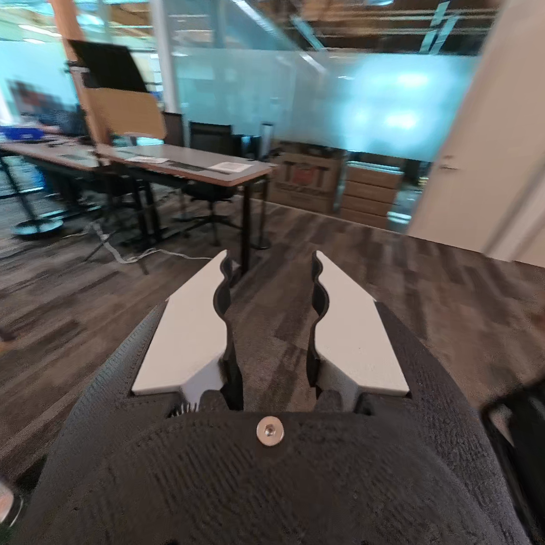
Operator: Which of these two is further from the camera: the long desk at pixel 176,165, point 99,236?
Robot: I'd go with point 99,236.
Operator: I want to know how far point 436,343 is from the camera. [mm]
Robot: I'd estimate 1612 mm.
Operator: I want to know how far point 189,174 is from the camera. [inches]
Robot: Around 55.1 in.
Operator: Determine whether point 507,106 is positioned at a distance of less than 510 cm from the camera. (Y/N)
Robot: Y
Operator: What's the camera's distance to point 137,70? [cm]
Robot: It's 116.8 cm away.
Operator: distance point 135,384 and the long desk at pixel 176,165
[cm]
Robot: Estimated: 175.8 cm.
